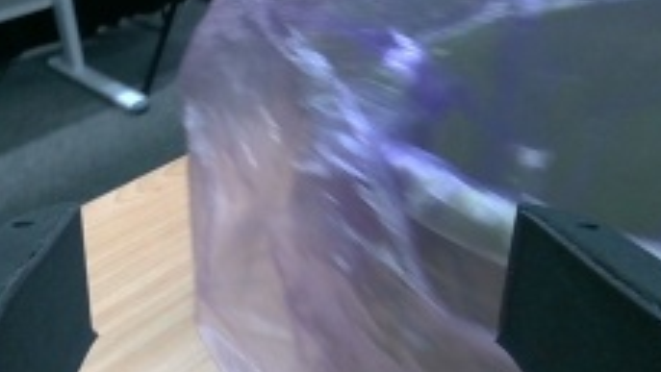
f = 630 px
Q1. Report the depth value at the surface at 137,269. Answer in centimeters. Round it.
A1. Approx. 40 cm.

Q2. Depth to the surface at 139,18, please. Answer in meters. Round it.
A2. Approx. 2.40 m.

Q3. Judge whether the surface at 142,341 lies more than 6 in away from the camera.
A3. Yep.

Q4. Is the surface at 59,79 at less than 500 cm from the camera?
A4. Yep.

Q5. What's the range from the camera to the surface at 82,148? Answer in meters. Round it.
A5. Approx. 1.71 m.

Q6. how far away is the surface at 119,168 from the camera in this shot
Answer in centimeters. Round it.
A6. Approx. 165 cm.

